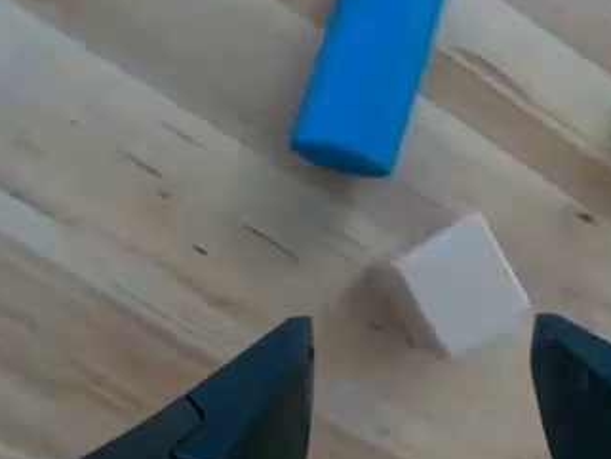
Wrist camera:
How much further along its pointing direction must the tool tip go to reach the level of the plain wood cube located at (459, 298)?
5.5 cm
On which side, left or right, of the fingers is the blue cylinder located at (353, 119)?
left
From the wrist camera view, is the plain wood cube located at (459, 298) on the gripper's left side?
nope
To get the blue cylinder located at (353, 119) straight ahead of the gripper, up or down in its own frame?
up
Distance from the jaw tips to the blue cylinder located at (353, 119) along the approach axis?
6.9 cm
